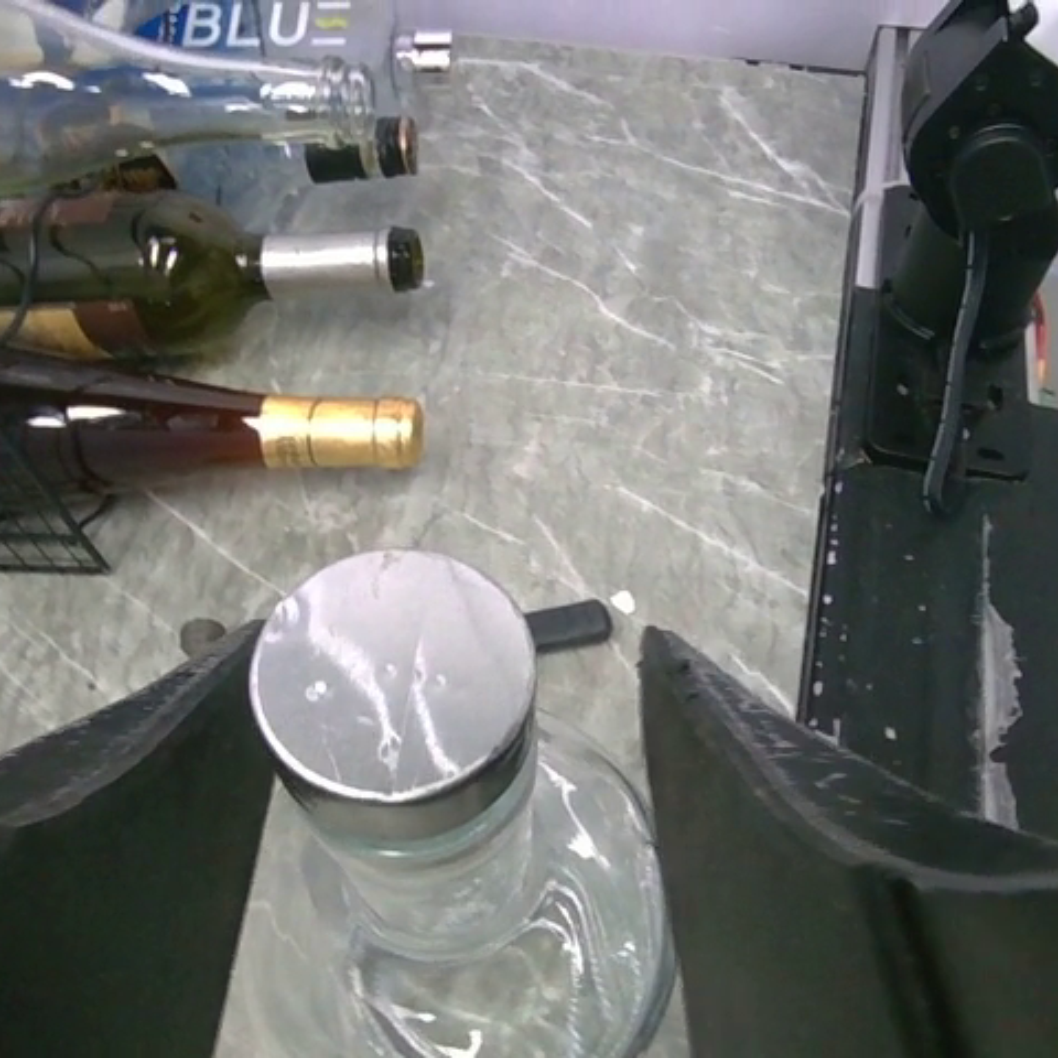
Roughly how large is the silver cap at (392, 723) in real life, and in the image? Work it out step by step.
True span ~ 3.3 cm
Edge pixels: (392, 552), (392, 840)
Span in the image = 840 - 552 = 288 px
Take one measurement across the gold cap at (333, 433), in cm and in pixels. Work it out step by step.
True span ~ 6.5 cm
Edge pixels: (258, 433), (422, 433)
Span in the image = 422 - 258 = 164 px
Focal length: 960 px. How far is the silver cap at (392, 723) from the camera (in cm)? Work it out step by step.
Depth = focal length * true span / span in the image = 960 * 3.3 / 288 = 11.0 cm
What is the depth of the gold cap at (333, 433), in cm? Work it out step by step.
Depth = focal length * true span / span in the image = 960 * 6.5 / 164 = 38.0 cm
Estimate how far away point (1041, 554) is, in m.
0.39
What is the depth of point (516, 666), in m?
0.11
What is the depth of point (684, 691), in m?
0.11
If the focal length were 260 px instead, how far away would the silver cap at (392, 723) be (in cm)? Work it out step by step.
Depth = focal length * true span / span in the image = 260 * 3.3 / 288 = 3.0 cm
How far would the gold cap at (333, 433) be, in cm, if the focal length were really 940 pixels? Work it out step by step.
Depth = focal length * true span / span in the image = 940 * 6.5 / 164 = 37.3 cm
